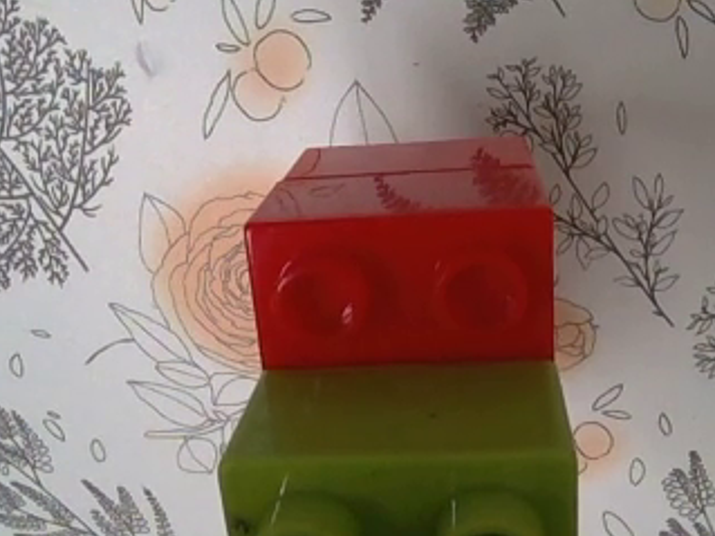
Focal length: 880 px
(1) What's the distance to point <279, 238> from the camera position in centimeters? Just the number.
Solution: 9.3
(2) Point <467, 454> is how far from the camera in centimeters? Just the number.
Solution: 7.7
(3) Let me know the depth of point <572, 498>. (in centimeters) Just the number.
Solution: 7.7
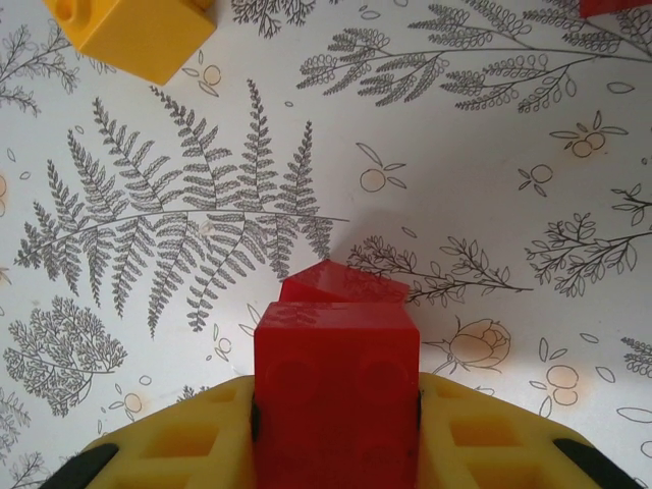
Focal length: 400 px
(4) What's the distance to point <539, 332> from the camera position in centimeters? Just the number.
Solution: 12.5
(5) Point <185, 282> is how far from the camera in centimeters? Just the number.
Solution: 16.2
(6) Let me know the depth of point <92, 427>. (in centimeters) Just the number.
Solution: 18.6
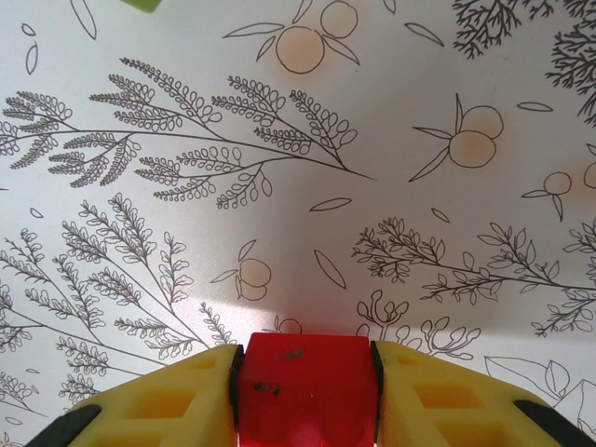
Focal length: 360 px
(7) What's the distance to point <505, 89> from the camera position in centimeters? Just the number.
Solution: 8.4
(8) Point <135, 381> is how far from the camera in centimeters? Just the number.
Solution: 7.2
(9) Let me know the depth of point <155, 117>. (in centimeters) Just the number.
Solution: 9.6
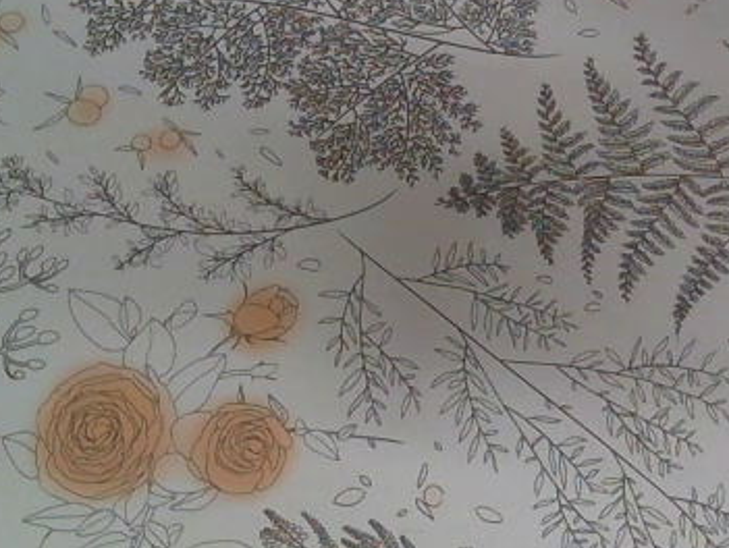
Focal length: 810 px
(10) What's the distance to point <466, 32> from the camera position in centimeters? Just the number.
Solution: 27.3
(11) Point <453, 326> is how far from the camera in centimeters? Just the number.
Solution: 24.2
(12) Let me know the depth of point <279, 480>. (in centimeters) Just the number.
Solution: 23.6
